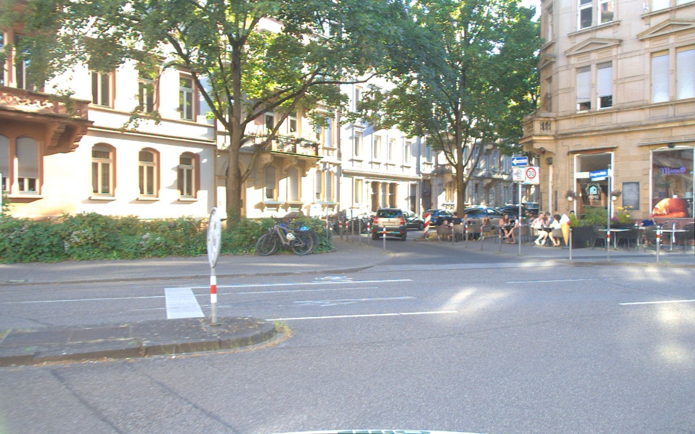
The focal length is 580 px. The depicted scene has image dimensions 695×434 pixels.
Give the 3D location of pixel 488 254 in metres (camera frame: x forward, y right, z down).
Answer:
(20.82, 4.83, 1.41)

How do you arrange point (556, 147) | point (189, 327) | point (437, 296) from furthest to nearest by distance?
point (556, 147) → point (437, 296) → point (189, 327)

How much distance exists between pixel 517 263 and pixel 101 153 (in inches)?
757

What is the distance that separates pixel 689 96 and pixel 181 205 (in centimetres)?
2353

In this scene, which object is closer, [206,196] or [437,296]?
[437,296]

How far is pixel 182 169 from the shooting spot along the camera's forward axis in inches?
1191

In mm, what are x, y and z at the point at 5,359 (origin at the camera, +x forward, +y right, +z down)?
(5512, -3277, 1313)

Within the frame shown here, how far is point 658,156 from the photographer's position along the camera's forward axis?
26.1 m

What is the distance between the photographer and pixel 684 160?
27.8 metres

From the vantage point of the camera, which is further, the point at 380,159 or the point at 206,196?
the point at 380,159

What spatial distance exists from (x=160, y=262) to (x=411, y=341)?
11921 millimetres

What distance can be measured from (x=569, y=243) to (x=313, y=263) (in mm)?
11331

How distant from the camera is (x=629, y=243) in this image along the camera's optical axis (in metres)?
23.8

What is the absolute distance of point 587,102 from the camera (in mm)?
27006

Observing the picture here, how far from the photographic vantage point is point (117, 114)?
26.8 m

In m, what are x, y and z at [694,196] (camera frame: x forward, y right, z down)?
(23.23, 13.58, -0.65)

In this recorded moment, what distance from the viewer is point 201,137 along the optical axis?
30.9 m

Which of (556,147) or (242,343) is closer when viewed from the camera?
(242,343)

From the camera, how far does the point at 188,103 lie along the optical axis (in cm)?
3231

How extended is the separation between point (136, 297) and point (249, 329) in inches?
179

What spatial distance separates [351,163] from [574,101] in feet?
61.2

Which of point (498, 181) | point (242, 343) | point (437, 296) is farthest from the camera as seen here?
point (498, 181)

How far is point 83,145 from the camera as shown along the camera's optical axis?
83.3 feet
